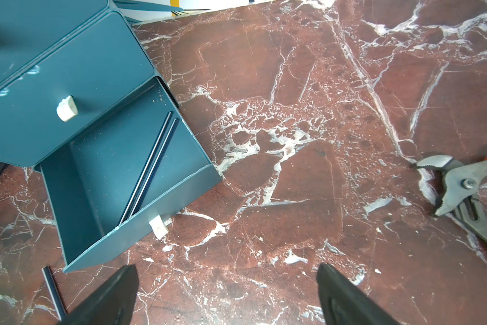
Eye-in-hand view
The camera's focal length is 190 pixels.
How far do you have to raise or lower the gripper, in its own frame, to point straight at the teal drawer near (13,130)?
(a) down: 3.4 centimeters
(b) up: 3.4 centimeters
b
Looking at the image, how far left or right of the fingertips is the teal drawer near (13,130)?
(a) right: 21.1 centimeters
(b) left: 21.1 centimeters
b
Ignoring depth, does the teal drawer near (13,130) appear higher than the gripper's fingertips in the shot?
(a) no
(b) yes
b
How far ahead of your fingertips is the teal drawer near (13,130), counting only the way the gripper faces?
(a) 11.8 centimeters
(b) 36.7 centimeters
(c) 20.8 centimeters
a
